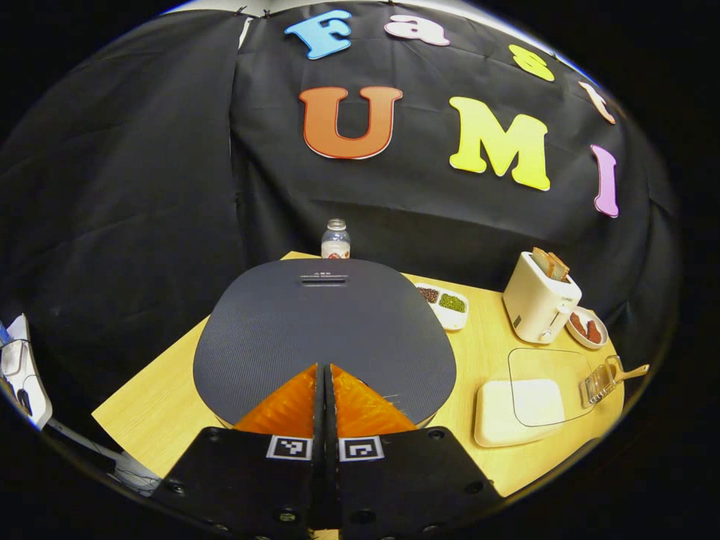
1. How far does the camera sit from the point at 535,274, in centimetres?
41.4 cm
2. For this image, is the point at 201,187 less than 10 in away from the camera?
No
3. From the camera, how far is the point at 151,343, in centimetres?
55.5 cm
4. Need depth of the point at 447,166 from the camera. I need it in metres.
0.591 m
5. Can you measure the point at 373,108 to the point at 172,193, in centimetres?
67.1 cm
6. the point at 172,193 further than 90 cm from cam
No
